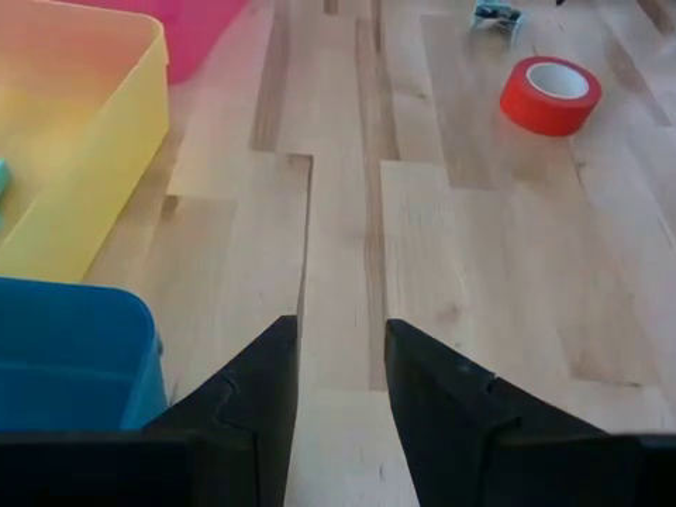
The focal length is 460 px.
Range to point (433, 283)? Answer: 25.1 cm
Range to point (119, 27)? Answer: 26.6 cm
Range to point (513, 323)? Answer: 24.2 cm
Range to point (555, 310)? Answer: 24.9 cm
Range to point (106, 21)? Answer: 26.5 cm
